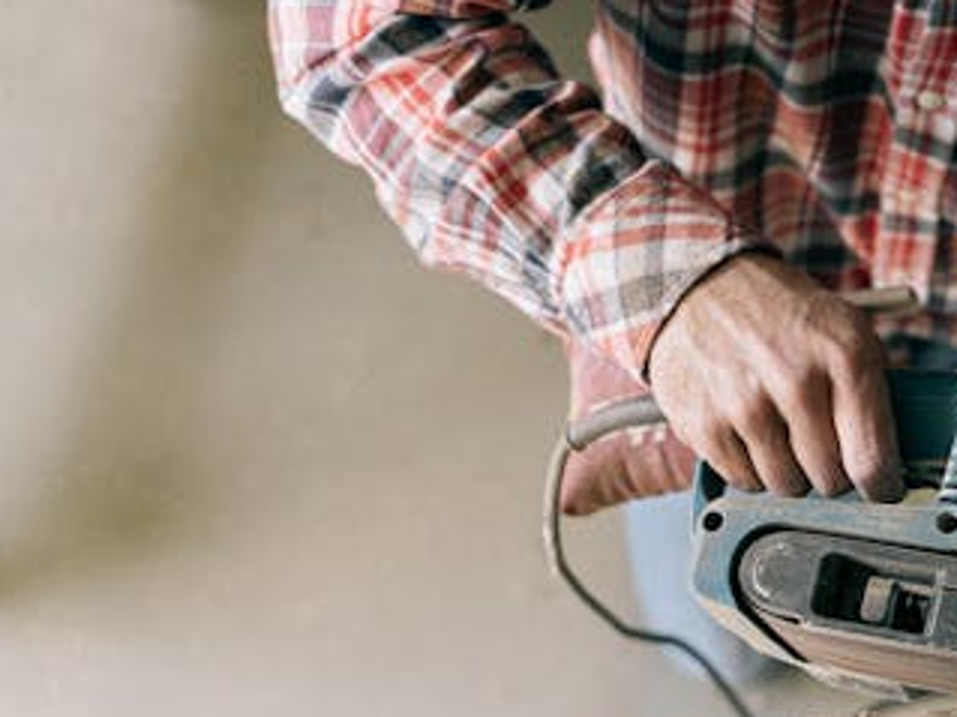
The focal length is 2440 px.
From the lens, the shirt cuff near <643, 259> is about 45.0 inches away.
